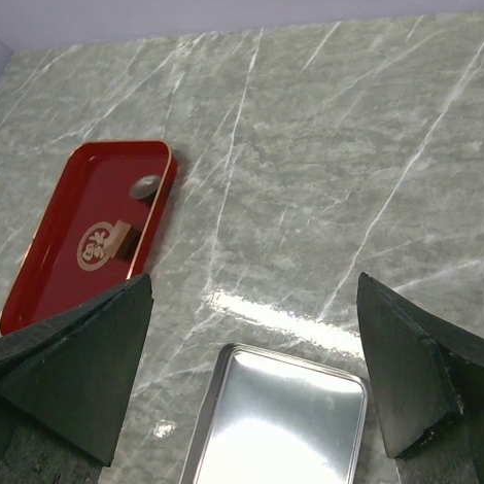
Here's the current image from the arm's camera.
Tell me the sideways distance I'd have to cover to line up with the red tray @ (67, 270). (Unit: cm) left by 21.5 centimeters
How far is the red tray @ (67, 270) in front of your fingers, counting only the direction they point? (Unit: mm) ~170 millimeters
